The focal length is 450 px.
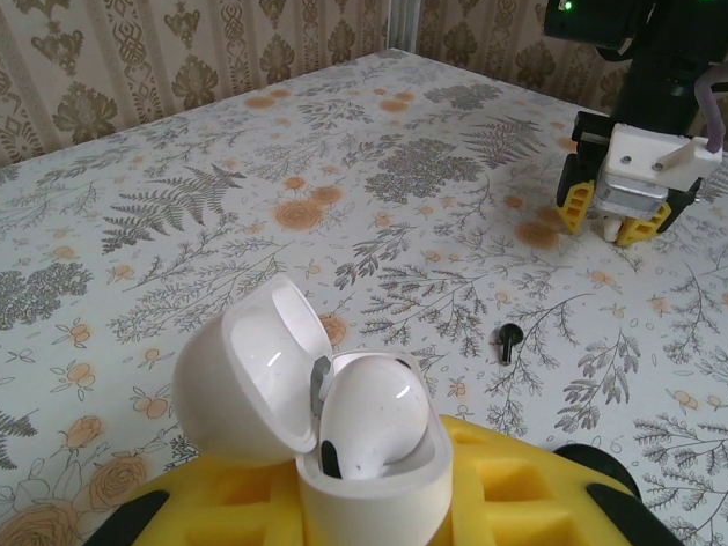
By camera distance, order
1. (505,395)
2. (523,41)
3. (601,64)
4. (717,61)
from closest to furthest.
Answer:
1. (505,395)
2. (717,61)
3. (601,64)
4. (523,41)

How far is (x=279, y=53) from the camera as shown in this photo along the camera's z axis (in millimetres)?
663

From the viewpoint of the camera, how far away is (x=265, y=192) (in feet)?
1.457

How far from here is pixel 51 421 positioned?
0.844ft

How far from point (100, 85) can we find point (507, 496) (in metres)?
0.586

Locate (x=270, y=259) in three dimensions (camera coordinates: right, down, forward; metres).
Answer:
(-0.077, -0.011, 0.370)

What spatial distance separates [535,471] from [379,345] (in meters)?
0.246

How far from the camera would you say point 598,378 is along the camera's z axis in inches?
11.65

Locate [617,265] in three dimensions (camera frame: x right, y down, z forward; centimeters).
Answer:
(21.9, -0.7, 38.5)

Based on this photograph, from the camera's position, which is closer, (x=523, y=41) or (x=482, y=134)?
(x=482, y=134)

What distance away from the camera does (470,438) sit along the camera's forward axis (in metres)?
0.075

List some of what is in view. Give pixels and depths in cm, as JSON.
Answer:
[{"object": "open-lidded charging case", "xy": [382, 493], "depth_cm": 5.2}]

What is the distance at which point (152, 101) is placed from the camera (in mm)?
550

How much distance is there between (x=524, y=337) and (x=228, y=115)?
0.455m

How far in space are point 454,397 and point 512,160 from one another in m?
0.336

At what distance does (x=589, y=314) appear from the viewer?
0.341 meters

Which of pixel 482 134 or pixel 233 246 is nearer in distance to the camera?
pixel 233 246

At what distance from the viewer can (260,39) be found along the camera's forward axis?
2.064 feet
